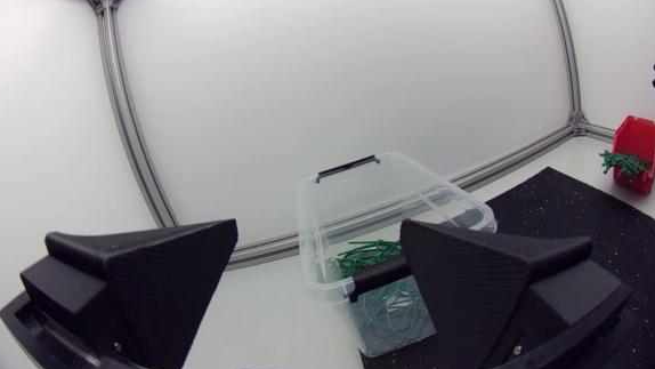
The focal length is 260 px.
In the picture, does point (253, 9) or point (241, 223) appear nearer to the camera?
point (253, 9)

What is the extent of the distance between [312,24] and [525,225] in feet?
1.937

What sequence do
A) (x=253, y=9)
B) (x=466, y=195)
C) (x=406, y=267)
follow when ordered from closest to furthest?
(x=406, y=267) < (x=466, y=195) < (x=253, y=9)

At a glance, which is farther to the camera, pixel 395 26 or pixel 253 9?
pixel 395 26

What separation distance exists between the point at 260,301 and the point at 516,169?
72.2 cm

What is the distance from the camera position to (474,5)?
47.1 cm

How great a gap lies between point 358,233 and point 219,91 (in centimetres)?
43.5

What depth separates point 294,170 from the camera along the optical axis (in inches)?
22.27

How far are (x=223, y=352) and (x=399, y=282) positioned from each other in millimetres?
337

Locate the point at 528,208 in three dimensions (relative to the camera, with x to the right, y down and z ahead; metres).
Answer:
(0.420, 0.063, 0.420)

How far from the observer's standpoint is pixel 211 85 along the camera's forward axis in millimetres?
481

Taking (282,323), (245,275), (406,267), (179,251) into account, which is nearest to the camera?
(179,251)

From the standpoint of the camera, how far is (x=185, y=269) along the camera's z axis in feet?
0.215

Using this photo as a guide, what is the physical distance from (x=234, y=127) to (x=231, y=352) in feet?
1.453

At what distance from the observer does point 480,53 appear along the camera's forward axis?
51.8 centimetres

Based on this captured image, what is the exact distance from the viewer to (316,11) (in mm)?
454

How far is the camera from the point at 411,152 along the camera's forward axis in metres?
0.584

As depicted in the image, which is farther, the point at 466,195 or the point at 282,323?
the point at 282,323

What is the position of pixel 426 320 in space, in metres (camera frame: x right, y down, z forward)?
(0.115, 0.161, 0.258)

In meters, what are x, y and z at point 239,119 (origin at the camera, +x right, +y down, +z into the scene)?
(-0.188, -0.136, 0.513)

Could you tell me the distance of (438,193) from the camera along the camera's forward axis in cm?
30.4

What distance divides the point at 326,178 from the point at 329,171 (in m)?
0.014

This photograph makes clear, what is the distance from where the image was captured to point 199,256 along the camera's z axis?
73 millimetres
